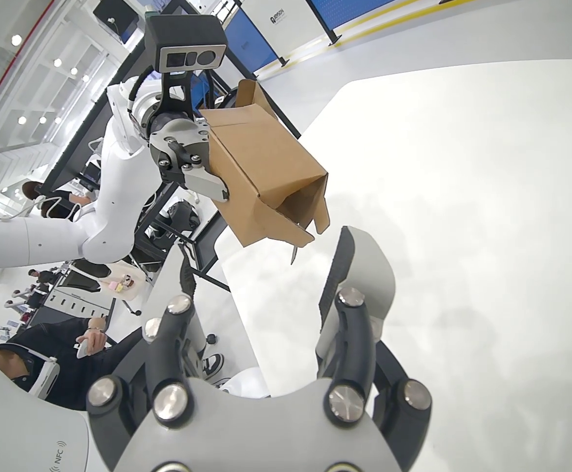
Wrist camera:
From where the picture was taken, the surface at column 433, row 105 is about 0.396 metres away.
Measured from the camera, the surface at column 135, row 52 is 0.624 metres away.
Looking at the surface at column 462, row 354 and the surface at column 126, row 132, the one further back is the surface at column 126, row 132.
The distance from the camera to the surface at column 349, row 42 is 2.037 metres.
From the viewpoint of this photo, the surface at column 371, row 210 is 0.375 metres away.
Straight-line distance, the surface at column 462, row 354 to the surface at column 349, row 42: 2.629 metres.
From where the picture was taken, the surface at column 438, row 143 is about 0.354 metres away.
